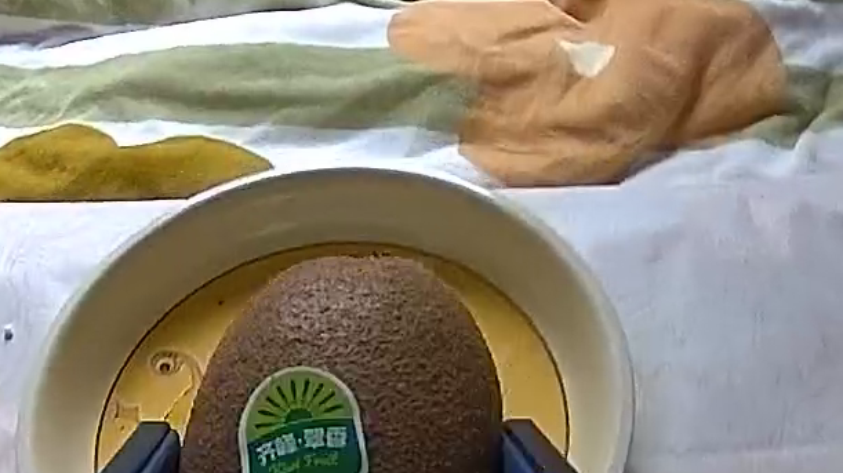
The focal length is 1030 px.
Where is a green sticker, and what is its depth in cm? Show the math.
Position in the image: (342, 455)
Edge pixels: (237, 448), (364, 430)
Size in the image = √((364 − 237)² + (448 − 430)²) = 128 px
True size ≈ 1.6 cm
Distance = focal length × true size ÷ size in the image = 1030 × 1.6 ÷ 128 = 12.9 cm
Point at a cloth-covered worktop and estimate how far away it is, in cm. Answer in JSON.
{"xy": [795, 317], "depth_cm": 35.0}
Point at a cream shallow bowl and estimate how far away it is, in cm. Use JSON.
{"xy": [589, 302], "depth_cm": 33.1}
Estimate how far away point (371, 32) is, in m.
0.748
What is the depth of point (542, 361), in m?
0.346
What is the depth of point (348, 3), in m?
0.797
